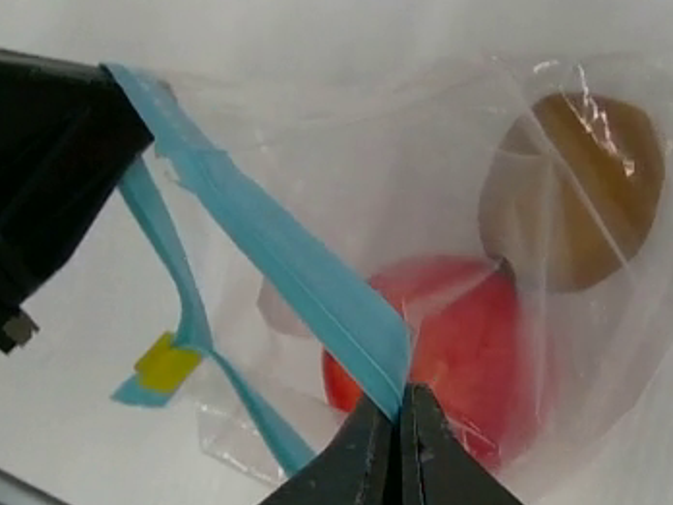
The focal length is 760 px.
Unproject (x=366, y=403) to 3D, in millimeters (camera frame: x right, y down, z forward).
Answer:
(5, 26, 127)

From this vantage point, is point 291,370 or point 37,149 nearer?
point 37,149

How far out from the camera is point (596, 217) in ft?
0.936

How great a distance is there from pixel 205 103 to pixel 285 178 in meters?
0.064

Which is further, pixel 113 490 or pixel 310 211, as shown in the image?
pixel 113 490

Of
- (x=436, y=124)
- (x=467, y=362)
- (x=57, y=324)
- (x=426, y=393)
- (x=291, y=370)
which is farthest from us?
(x=57, y=324)

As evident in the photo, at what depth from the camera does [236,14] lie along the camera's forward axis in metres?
0.367

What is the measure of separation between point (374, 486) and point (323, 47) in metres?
0.282

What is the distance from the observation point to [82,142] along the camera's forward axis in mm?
224

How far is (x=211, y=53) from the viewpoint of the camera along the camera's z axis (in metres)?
0.371

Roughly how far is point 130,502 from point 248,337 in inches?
4.93

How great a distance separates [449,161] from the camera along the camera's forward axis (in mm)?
313

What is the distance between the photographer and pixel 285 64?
1.163 ft

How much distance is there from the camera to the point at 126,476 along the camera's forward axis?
373 mm

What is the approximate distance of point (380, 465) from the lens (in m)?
0.099

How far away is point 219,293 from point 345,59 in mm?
117

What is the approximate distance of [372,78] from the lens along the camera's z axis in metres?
0.336

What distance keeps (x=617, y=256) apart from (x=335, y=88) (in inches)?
5.66

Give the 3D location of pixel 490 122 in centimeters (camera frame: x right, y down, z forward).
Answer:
(6.3, -5.3, 31.0)

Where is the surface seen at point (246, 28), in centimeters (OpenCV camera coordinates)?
(-4.1, -10.4, 36.4)

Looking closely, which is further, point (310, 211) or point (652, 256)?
point (310, 211)

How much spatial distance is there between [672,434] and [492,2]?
0.189 m

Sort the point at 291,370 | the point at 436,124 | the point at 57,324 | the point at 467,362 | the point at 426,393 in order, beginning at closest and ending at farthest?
the point at 426,393, the point at 467,362, the point at 291,370, the point at 436,124, the point at 57,324
